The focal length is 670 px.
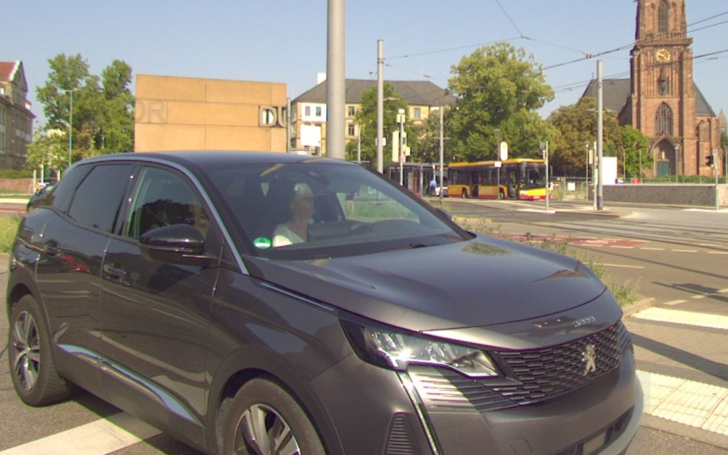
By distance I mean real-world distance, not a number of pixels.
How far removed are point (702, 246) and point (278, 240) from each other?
13.4 metres

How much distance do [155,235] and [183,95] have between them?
3954 centimetres

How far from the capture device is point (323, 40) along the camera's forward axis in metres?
8.74

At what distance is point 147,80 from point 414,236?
4037 centimetres

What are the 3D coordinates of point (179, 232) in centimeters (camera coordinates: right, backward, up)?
(-116, -437, -2)

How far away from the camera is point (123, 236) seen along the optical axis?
4153 millimetres

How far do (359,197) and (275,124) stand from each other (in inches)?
1582

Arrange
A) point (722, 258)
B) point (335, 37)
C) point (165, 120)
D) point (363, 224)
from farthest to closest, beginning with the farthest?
point (165, 120) > point (722, 258) > point (335, 37) > point (363, 224)

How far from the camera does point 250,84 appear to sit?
140 feet

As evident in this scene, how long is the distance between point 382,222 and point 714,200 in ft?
139

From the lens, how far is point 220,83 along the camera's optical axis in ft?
139

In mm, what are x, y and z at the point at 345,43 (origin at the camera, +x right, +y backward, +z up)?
(-256, -9020, 2455)

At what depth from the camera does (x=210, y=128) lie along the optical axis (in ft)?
139

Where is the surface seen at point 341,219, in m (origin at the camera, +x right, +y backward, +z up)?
(-0.13, -3.95, 0.05)

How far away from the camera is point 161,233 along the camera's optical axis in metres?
4.30

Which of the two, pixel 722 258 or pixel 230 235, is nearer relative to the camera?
pixel 230 235

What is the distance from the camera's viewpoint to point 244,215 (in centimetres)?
469

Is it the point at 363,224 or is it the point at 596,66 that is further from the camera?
the point at 596,66

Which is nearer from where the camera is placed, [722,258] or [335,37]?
[335,37]

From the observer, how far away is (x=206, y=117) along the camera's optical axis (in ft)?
139

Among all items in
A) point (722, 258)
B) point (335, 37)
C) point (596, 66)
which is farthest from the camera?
point (596, 66)

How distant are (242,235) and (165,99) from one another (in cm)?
3929

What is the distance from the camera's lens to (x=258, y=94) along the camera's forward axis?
4314 centimetres
